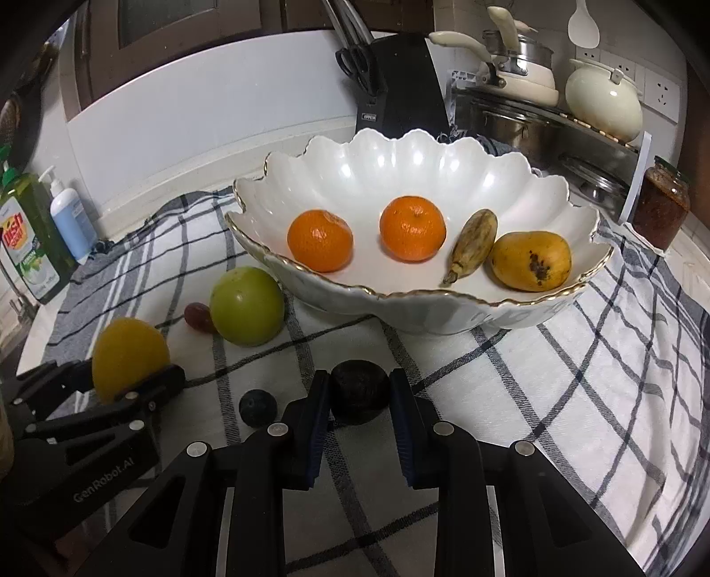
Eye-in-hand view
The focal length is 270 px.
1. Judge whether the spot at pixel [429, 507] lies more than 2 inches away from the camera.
Yes
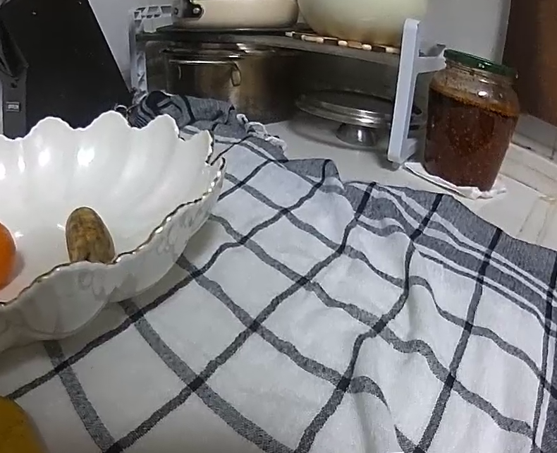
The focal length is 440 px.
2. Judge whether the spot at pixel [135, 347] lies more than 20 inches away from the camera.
No
